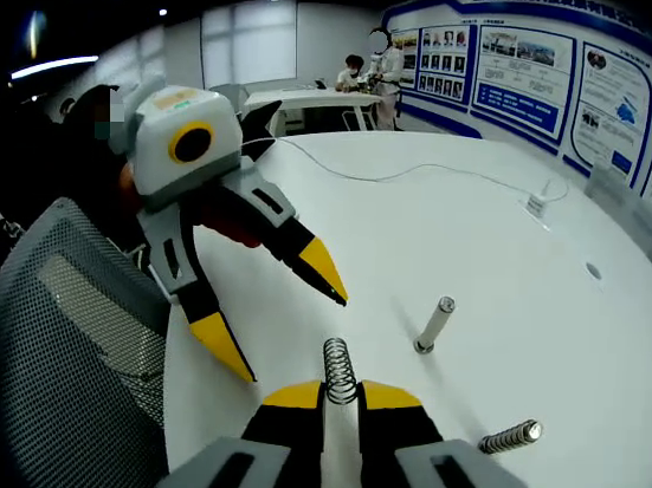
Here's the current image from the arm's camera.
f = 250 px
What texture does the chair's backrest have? A mesh texture
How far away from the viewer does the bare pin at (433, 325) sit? 15.4 cm
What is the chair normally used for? Sitting on
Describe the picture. Two grippers with yellow-tipped fingers are at a white table with metal pins and coil springs, in a room with posters on the wall and people in the background.
